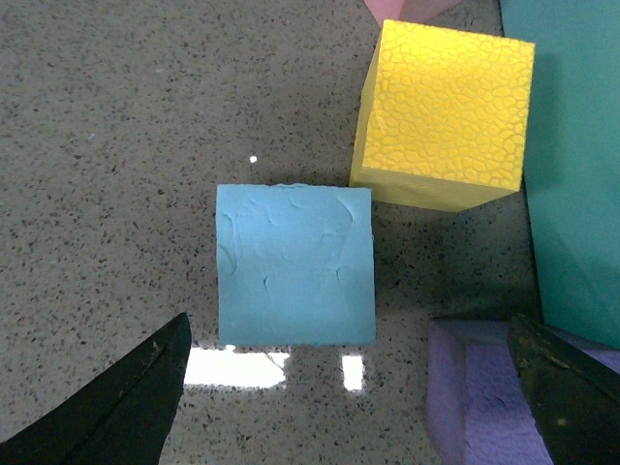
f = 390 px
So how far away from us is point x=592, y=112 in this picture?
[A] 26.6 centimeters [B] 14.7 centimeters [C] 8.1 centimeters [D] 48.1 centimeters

B

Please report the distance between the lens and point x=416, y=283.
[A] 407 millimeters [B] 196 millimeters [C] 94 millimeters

B

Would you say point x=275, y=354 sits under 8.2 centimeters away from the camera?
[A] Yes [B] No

B

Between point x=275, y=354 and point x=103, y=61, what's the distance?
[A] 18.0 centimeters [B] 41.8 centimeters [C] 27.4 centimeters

A

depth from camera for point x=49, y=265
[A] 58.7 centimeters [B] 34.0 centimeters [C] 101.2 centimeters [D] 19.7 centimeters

D

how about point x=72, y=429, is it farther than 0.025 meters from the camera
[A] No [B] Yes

B

